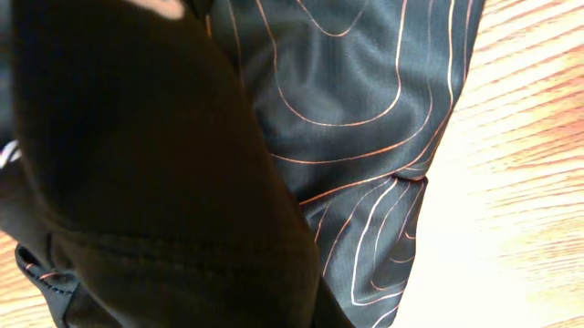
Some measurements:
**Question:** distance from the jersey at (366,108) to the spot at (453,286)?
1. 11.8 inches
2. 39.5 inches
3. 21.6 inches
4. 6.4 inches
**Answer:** 4

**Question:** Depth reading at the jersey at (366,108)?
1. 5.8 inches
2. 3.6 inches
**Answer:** 1

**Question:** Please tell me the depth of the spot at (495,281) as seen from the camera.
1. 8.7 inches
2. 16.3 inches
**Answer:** 1

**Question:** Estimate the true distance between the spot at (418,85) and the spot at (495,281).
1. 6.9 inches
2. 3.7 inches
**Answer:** 1

